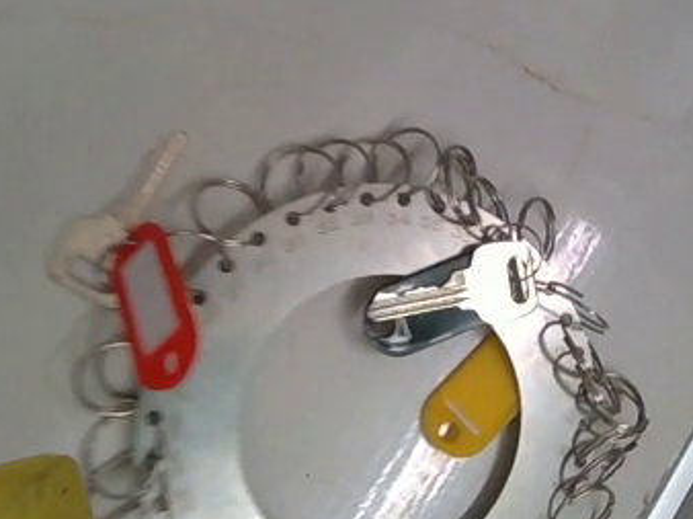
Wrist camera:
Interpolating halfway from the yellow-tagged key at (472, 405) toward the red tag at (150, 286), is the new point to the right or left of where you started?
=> left
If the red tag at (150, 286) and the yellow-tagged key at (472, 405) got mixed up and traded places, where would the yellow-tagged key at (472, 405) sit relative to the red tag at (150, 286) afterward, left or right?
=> left
